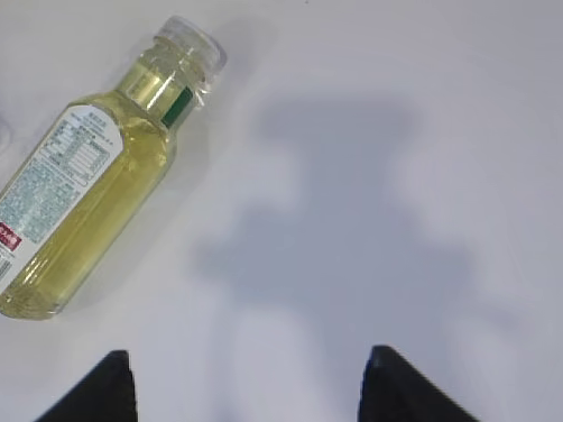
- the yellow bottle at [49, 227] left/right from fingers: 10.7 cm to the left
- TCP to the yellow bottle along tool axis: 19.4 cm
